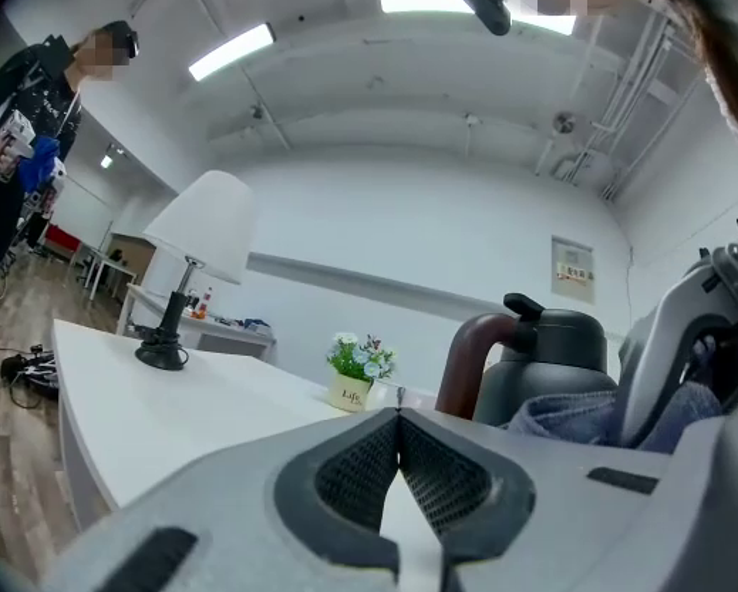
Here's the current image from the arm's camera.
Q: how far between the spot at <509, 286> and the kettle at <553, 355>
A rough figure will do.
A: 167 cm
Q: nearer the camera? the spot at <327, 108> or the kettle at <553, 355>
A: the kettle at <553, 355>
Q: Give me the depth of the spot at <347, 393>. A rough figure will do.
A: 48 cm
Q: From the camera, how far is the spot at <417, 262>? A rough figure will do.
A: 171 cm
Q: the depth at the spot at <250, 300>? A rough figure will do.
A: 212 cm
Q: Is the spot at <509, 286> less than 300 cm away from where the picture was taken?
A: yes
